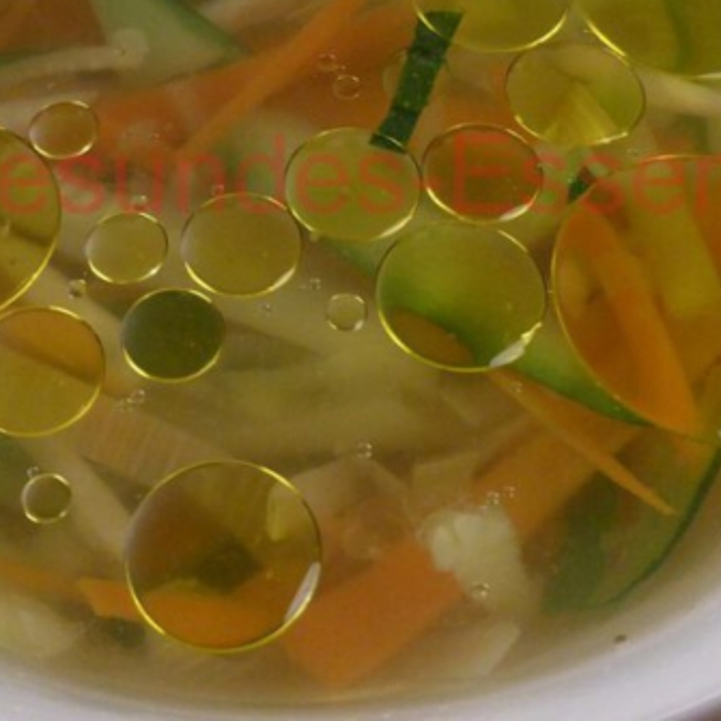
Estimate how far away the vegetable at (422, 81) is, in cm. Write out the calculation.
Endpoints: (444, 10), (389, 150)
Real size ≈ 2.0 cm
Size in pixels = √((444 - 389)² + (150 - 10)²) = 150 px
Focal length ≈ 1280 px
Distance from the camera = focal length · real size / size in pixels = 1280 · 2.0 / 150 = 17.1 cm
